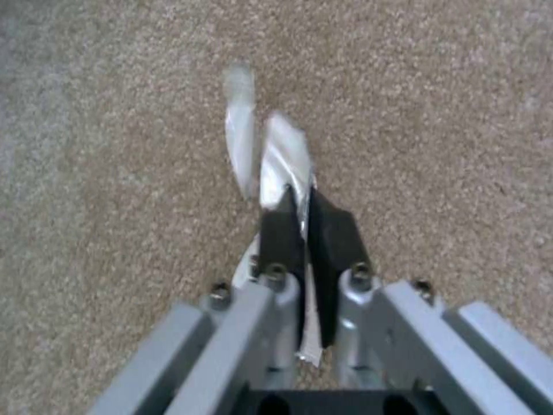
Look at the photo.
- point (x=475, y=173) or point (x=228, y=89) in front: point (x=475, y=173)
- Euclidean distance point (x=549, y=252) to the white scrap @ (x=282, y=161): 12 cm
- depth of the white scrap @ (x=282, y=161): 14 cm
